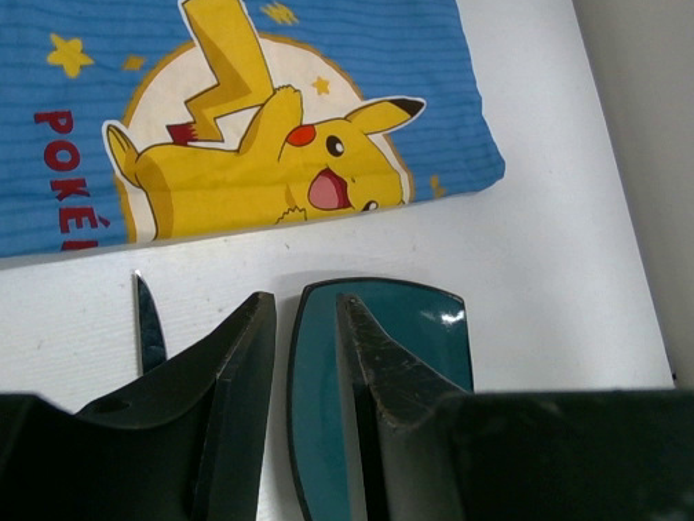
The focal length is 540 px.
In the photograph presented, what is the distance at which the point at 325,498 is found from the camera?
360 millimetres

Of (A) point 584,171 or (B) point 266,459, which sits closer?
(B) point 266,459

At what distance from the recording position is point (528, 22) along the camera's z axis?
2.270 feet

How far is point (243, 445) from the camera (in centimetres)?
10.1

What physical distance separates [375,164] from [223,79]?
0.478 feet

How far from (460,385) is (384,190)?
17.5 centimetres

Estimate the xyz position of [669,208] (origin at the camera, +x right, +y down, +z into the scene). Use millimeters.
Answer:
(461, -74, 782)

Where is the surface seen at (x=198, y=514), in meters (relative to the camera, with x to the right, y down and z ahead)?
(-0.019, 0.032, 0.068)

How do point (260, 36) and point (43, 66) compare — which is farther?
point (260, 36)

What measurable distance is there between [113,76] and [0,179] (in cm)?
10.1

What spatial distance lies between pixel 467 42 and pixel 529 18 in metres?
0.16

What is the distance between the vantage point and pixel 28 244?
0.28 metres

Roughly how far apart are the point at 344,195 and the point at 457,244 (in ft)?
0.48

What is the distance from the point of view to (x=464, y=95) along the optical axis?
55.1cm

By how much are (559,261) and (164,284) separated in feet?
1.53

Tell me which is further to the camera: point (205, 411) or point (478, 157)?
point (478, 157)

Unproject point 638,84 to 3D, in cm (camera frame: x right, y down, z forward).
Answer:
(42.5, -25.6, 79.1)

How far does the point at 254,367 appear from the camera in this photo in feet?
0.38

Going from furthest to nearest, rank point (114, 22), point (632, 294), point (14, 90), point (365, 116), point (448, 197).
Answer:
1. point (632, 294)
2. point (448, 197)
3. point (365, 116)
4. point (114, 22)
5. point (14, 90)

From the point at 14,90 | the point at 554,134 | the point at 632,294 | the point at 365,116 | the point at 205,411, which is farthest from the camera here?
the point at 632,294

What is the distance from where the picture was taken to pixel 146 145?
0.34 meters

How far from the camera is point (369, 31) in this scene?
1.615 ft

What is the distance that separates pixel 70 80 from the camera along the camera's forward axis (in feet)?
1.04
